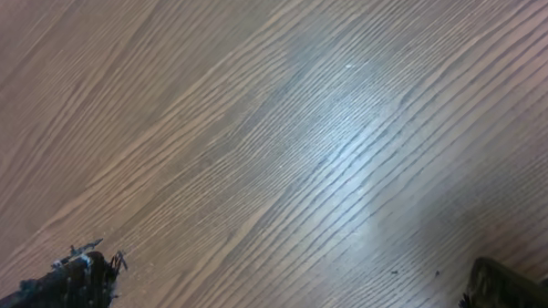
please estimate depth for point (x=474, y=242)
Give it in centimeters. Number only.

32

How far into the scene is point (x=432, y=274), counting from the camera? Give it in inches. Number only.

13

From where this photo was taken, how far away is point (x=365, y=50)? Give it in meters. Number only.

0.36

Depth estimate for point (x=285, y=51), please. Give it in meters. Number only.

0.39

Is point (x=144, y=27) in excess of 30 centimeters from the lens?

Yes.

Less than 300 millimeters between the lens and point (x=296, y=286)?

No.

